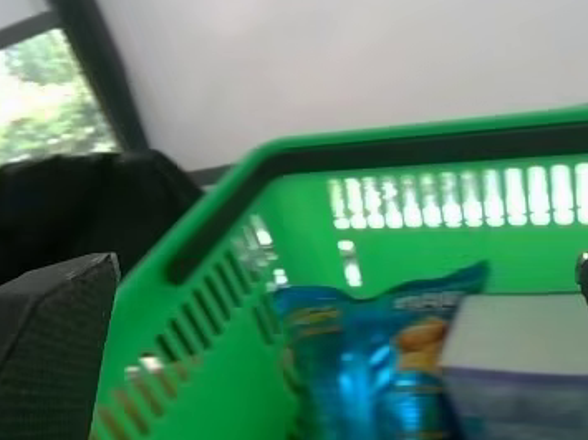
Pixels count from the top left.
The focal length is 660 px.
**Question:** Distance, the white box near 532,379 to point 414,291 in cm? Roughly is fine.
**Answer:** ~8 cm

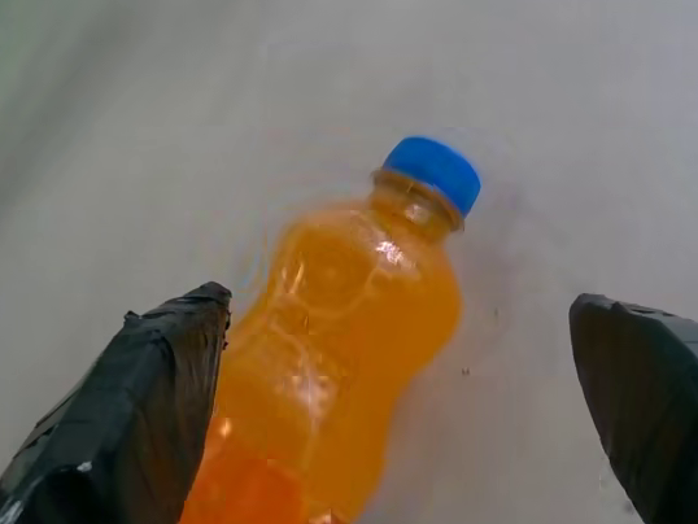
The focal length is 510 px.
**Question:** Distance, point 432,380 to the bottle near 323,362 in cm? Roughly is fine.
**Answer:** ~4 cm

